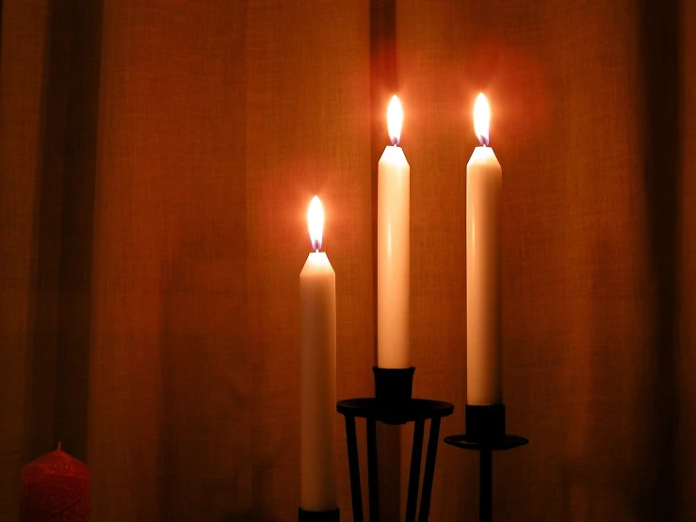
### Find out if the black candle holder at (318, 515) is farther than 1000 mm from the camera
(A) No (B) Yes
(A) No

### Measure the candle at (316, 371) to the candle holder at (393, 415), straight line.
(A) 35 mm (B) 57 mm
(B) 57 mm

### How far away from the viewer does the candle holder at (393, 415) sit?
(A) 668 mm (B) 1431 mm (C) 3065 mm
(A) 668 mm

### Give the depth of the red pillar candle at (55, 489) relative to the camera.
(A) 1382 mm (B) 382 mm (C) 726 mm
(C) 726 mm

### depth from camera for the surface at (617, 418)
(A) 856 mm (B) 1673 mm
(A) 856 mm

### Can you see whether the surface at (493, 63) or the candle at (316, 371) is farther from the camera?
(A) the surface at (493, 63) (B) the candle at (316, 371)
(A) the surface at (493, 63)

